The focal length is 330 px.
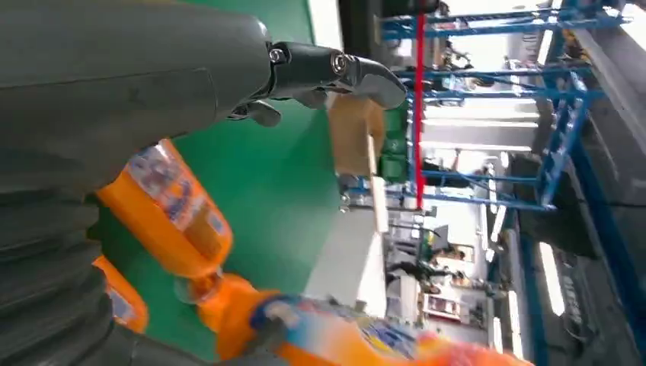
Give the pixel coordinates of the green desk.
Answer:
[267,191]

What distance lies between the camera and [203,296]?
0.387 meters

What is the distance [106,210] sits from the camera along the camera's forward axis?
31.0 cm

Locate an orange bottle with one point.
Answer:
(172, 210)

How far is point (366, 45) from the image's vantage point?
2.971ft
